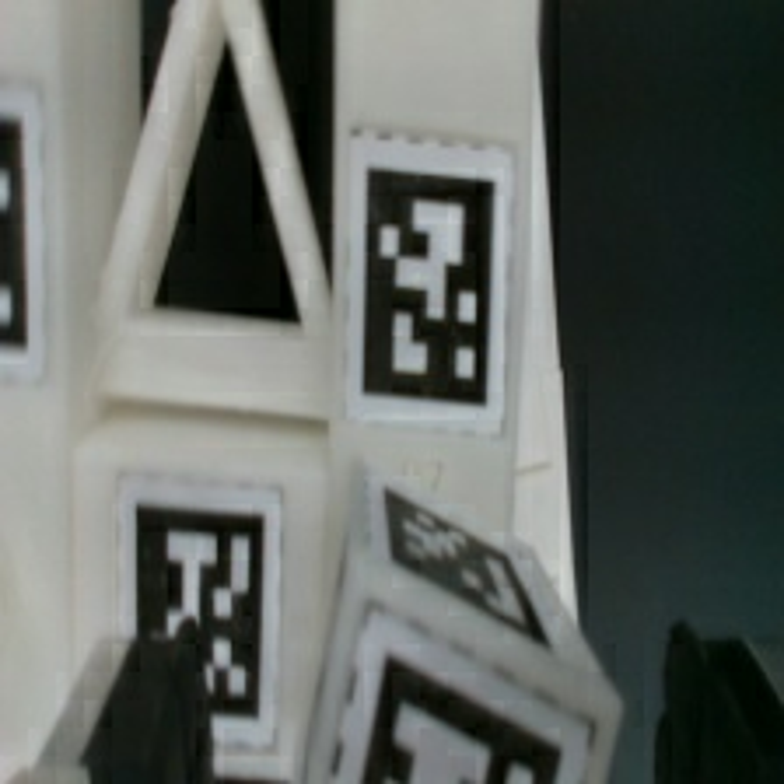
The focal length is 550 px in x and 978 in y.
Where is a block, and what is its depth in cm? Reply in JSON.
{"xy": [453, 656], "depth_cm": 5.9}
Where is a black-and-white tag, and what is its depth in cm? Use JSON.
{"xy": [428, 222], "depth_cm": 8.6}
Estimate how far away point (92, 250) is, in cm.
9.1
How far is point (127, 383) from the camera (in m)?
0.09
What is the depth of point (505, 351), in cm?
8.9
